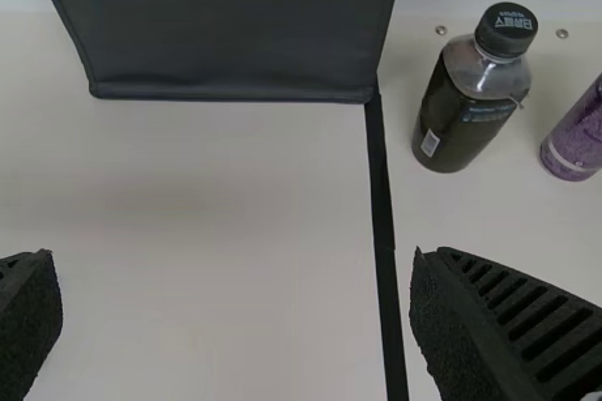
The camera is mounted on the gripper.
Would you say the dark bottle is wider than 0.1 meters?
No.
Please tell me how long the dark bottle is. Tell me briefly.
Estimated 0.164 meters.
